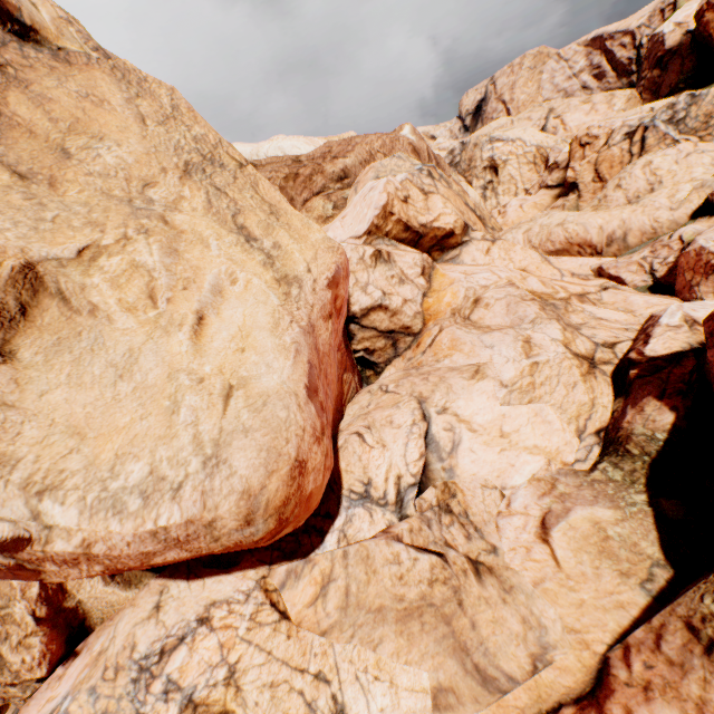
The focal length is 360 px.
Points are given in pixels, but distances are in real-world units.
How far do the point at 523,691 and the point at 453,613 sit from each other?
1.77 m

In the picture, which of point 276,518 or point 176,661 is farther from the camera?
point 176,661

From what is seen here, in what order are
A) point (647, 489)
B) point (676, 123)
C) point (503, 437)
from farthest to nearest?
point (676, 123) > point (503, 437) > point (647, 489)

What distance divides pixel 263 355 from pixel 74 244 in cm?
364

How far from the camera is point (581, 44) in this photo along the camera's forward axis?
258 ft

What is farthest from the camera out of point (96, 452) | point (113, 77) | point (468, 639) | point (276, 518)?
point (113, 77)

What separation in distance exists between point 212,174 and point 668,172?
744 inches

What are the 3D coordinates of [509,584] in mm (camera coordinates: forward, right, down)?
(7375, 3146, 4690)

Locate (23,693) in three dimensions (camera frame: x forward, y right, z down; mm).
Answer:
(6617, -6173, 6235)

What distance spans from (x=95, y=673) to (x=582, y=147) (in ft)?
147

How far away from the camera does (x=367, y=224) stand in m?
15.2

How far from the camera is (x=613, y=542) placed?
24.1ft

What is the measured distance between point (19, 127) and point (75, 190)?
10.1 ft

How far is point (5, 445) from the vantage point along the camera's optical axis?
156 inches

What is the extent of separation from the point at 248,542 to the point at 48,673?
5860mm

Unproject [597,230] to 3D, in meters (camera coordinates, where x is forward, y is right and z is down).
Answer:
(14.84, 10.00, -5.26)

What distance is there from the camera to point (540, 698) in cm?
654

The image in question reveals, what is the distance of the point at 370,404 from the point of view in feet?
36.4

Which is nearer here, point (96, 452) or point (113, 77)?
point (96, 452)

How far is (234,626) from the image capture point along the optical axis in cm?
666

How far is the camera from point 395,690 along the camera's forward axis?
683cm

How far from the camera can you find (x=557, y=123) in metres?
57.7

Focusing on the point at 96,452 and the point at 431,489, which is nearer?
the point at 96,452
